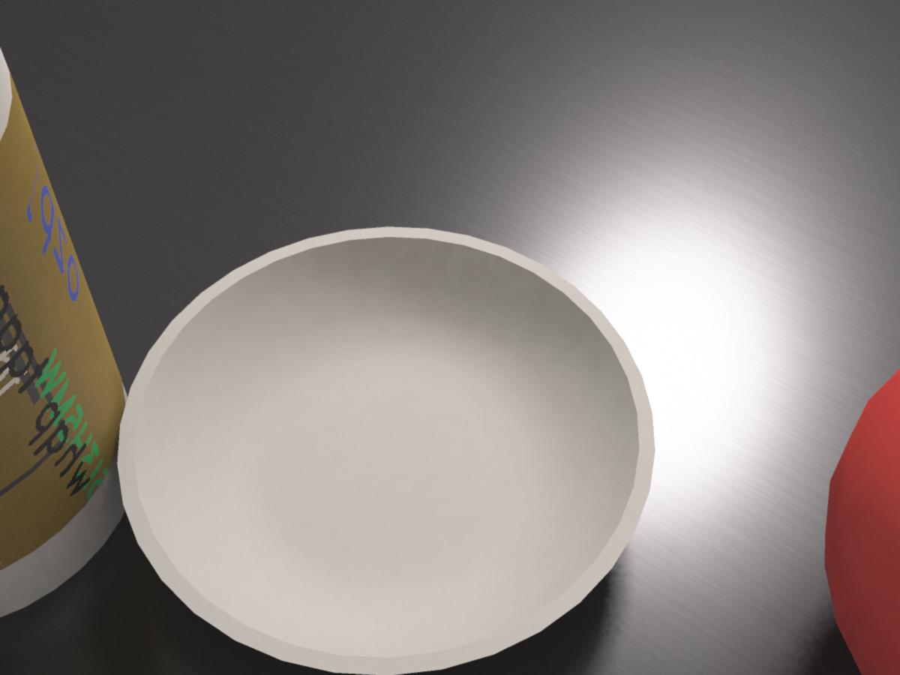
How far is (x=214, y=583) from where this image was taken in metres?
0.200

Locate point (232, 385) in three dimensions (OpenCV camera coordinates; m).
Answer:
(-0.045, 0.010, 0.235)

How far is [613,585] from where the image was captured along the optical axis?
217 millimetres

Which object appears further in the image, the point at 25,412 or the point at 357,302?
the point at 357,302

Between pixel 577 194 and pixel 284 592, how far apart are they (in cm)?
12.7

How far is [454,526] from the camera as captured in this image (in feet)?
0.722

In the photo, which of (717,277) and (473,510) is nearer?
(473,510)

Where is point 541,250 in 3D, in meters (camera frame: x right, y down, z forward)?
(0.022, -0.021, 0.271)

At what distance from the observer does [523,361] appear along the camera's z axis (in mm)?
240

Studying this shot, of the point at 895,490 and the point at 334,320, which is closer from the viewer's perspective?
the point at 895,490

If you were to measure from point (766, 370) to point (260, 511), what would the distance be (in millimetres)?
113

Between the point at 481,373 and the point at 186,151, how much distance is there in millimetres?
105

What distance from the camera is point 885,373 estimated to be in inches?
9.80

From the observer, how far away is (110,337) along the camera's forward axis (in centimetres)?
25.4

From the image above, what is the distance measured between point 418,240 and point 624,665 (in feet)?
0.318

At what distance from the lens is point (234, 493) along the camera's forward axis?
223 millimetres

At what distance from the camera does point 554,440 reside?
0.754 ft
